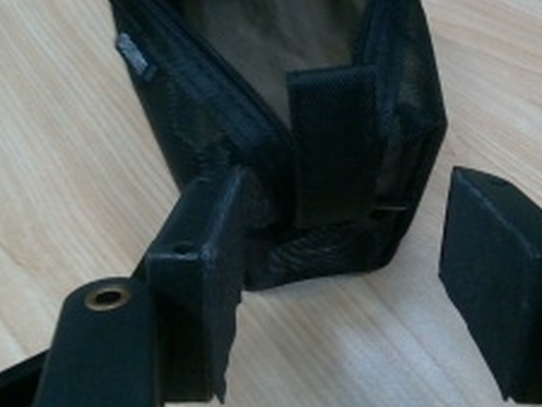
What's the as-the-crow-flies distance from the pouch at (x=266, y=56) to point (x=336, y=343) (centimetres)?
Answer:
about 14 cm
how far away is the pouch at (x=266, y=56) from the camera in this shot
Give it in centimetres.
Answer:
about 24 cm
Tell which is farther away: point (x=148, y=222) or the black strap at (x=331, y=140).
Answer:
point (x=148, y=222)
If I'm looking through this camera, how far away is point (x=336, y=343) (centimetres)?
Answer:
about 16 cm
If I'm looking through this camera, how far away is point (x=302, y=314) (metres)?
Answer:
about 0.17 m
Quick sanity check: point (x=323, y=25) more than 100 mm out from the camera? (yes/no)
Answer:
yes
